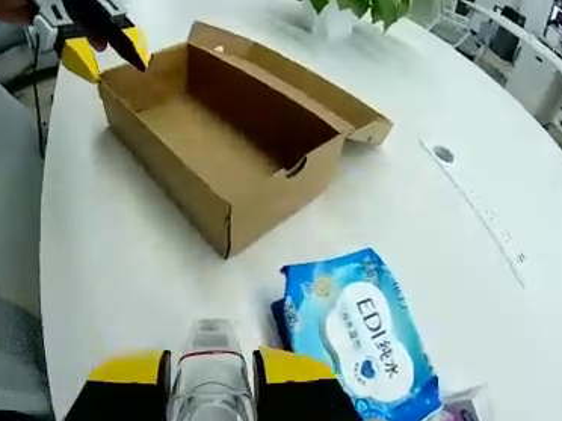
camera proximity the spot at [305, 159] vs the spot at [479, 190]:
spot at [305, 159]
real distance the spot at [46, 390] to the spot at [46, 163] (centimetres):
30.9
farther from lens, the spot at [46, 390] or the spot at [82, 168]:
spot at [82, 168]
the spot at [14, 393] distance to camera (centimetres):
16.4
the spot at [88, 204] depth value (centimetres):
32.5
depth at the spot at [46, 163] (centimetres):
35.4
Distance (the spot at [305, 159], the spot at [14, 393]) (centimetres):
33.9
